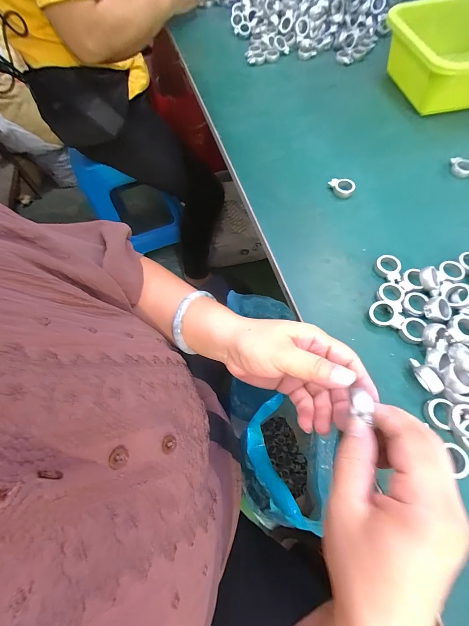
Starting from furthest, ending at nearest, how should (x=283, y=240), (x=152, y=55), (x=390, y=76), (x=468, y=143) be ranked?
(x=152, y=55), (x=390, y=76), (x=468, y=143), (x=283, y=240)

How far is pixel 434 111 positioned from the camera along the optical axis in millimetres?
420

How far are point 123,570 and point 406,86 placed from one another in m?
0.65

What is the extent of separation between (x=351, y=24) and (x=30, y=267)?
0.73 m

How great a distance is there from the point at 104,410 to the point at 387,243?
350 millimetres

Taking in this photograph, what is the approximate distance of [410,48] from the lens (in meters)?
0.38

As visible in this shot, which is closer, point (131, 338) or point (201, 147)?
point (131, 338)

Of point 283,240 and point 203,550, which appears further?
point 283,240

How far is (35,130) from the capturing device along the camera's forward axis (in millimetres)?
1151

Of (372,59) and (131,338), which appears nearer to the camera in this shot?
(131,338)

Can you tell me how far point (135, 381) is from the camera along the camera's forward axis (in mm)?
211

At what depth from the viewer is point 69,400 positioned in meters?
0.17

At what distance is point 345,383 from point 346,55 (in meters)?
0.61

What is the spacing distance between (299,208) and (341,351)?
22.4cm

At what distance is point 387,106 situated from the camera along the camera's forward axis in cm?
45.9

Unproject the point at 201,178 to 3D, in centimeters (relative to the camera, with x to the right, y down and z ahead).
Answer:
(-9.3, -38.6, 77.6)

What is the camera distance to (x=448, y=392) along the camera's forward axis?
241 mm

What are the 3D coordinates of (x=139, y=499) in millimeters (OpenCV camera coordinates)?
(-64, 126, 183)

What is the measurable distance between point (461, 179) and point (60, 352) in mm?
507

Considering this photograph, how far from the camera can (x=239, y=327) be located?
233 millimetres

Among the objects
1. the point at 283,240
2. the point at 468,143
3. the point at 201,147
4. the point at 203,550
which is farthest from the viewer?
the point at 201,147

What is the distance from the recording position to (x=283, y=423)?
2.713 ft

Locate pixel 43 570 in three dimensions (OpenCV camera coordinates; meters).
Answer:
(-0.095, 0.129, 0.135)
